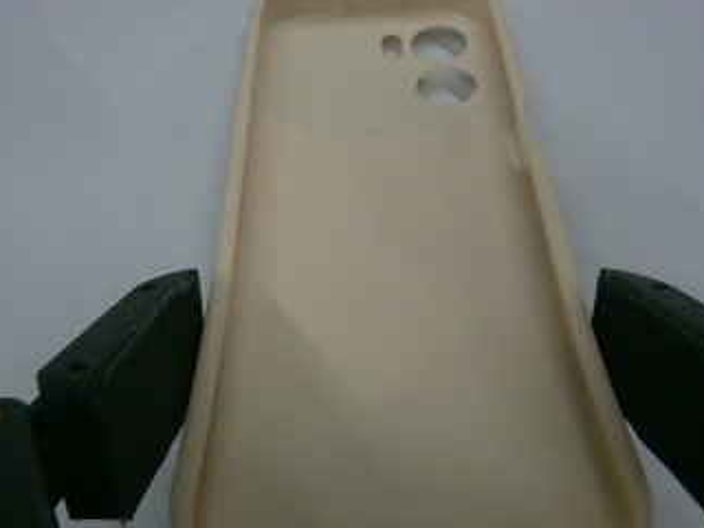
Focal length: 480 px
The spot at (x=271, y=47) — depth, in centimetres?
The camera is 16.2 cm from the spot at (x=271, y=47).

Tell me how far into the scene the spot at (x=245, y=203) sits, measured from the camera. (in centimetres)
The spot at (x=245, y=203) sits about 11.8 cm away.

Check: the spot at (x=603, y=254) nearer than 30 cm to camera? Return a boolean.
True

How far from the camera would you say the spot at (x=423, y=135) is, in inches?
The spot at (x=423, y=135) sits about 5.5 in away.

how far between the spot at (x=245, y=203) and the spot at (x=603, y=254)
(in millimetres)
Roughly 96 mm.

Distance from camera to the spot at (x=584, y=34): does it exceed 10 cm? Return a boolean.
True

